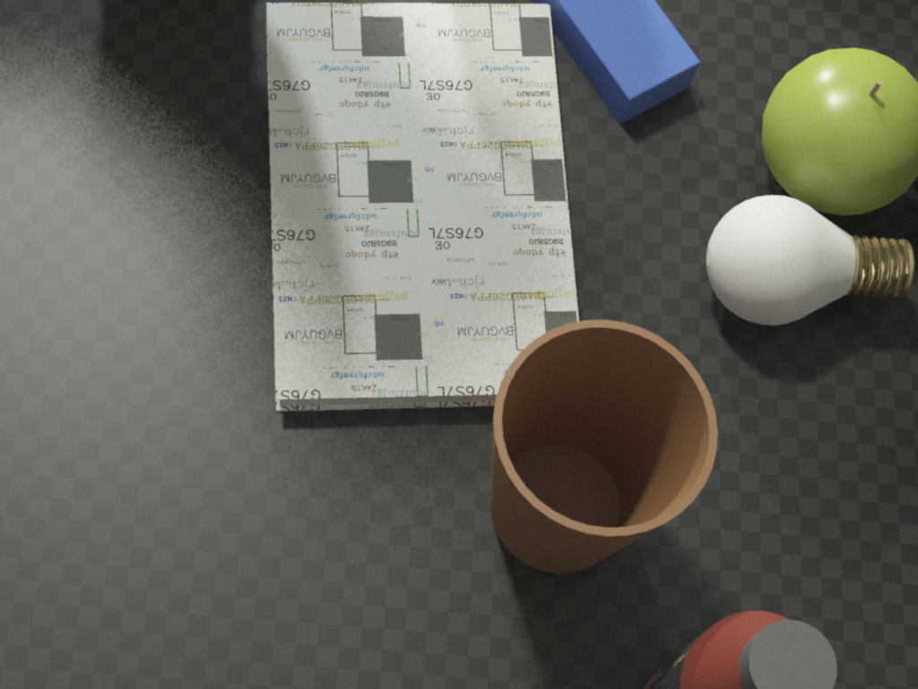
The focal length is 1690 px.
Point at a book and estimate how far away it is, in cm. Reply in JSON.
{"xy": [412, 200], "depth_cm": 72.9}
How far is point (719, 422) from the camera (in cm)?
72.4
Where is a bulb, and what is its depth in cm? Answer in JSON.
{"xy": [797, 261], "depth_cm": 69.6}
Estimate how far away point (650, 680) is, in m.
0.676
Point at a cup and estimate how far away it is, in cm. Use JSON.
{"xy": [596, 443], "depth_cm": 69.8}
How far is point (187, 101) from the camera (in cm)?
75.2
